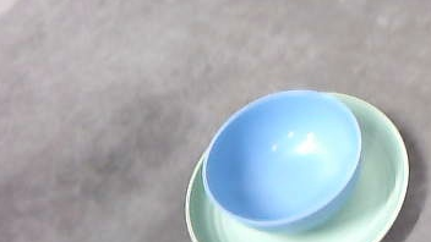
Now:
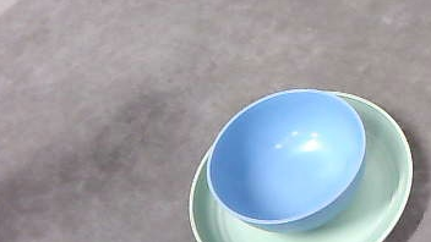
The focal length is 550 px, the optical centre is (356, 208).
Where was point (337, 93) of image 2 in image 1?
[333, 94]
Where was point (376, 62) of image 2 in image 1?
[372, 63]
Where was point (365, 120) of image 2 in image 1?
[361, 121]
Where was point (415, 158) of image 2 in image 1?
[411, 158]
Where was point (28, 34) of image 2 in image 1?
[25, 38]
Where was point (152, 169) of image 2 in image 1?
[149, 171]
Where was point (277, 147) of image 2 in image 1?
[273, 148]
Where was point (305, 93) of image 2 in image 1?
[301, 94]
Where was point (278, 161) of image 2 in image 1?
[275, 163]
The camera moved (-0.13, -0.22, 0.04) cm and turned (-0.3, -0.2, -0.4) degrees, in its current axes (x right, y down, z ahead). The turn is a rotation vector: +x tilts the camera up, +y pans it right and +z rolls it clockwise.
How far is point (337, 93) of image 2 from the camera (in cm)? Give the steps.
Same point in image 1: (333, 94)
Lens distortion: small
With the camera's turn undone = (333, 94) rotated by (0.3, 0.2, 0.4) degrees = (336, 91)
Disparity in y = 91 - 93 = -2 px, too small to triangulate
Depth: about 54.5 cm
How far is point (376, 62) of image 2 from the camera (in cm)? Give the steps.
Same point in image 1: (372, 63)
Lens distortion: small
With the camera's turn undone = (372, 63) rotated by (0.3, 0.2, 0.4) degrees = (375, 60)
Disparity in y = 60 - 62 = -2 px, too small to triangulate
Depth: about 55.7 cm
